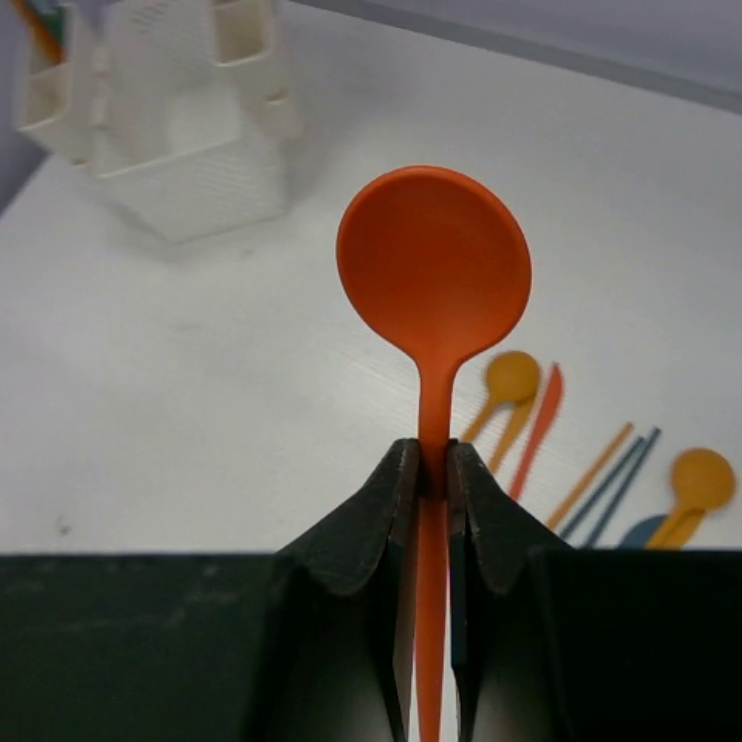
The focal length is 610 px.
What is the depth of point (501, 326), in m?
0.133
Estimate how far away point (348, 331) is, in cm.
49.8
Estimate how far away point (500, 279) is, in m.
0.129
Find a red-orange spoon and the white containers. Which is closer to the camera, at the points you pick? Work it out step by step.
Red-orange spoon: pixel (433, 271), depth ≈ 13.0 cm
White containers: pixel (175, 108), depth ≈ 62.1 cm
Comparison: 13.0 < 62.1
Closer: red-orange spoon
